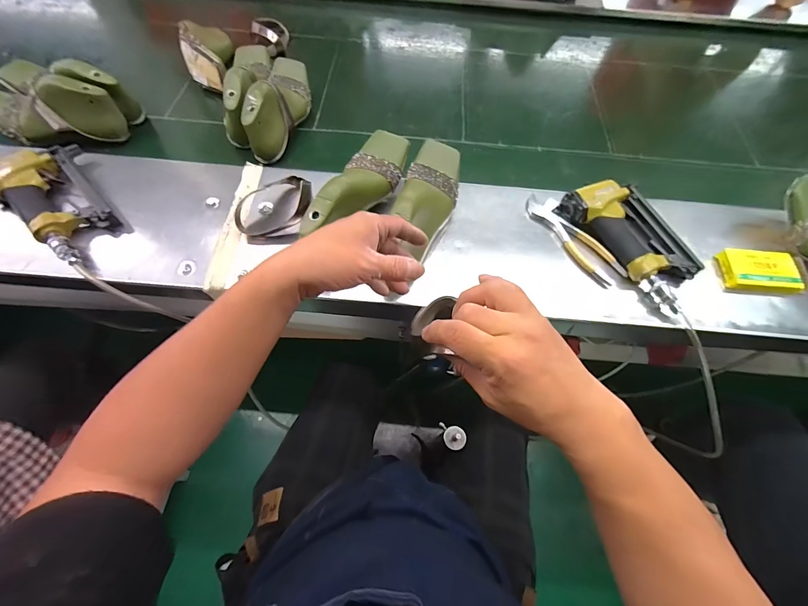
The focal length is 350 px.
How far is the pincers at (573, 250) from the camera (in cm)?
55.7
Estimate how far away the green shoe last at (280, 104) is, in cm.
66.0
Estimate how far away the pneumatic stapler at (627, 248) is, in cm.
54.2
